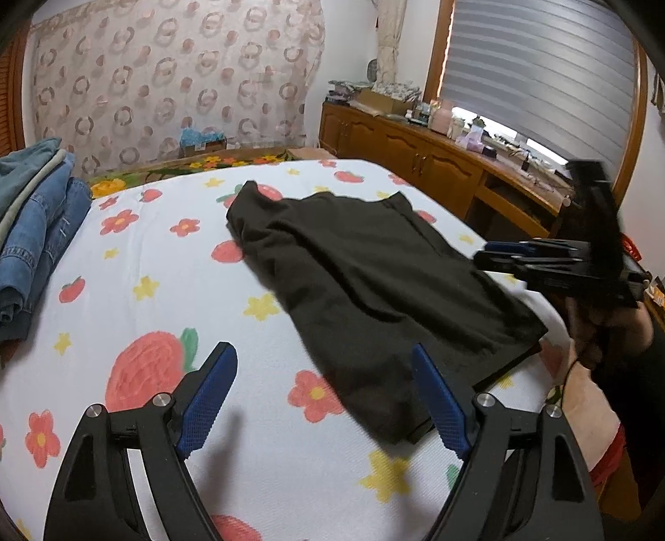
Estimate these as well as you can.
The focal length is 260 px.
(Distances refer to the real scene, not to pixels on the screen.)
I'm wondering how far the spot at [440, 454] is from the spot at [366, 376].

7.0 cm

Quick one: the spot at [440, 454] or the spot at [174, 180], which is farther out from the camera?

the spot at [174, 180]

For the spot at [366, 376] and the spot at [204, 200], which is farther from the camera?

the spot at [204, 200]

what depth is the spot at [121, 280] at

17.2 cm

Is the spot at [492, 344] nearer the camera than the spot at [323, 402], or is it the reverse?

the spot at [323, 402]

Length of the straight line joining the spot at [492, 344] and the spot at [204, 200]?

33.4 cm

